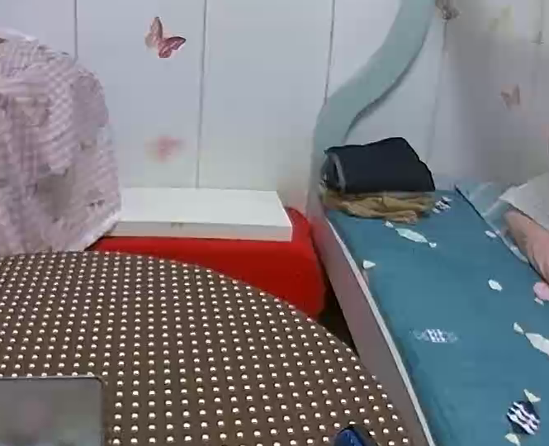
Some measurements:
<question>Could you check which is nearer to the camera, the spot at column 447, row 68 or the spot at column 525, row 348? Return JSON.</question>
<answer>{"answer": "spot at column 525, row 348"}</answer>
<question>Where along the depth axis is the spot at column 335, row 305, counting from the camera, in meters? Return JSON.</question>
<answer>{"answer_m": 1.53}</answer>
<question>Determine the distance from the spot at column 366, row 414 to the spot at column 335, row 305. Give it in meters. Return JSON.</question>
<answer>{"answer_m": 1.18}</answer>
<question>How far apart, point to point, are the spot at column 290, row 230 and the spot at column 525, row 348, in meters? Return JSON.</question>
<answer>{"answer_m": 0.75}</answer>
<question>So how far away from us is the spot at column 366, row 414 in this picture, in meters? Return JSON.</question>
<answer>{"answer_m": 0.36}</answer>
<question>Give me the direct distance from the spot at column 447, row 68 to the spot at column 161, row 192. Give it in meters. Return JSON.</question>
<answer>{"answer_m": 1.08}</answer>
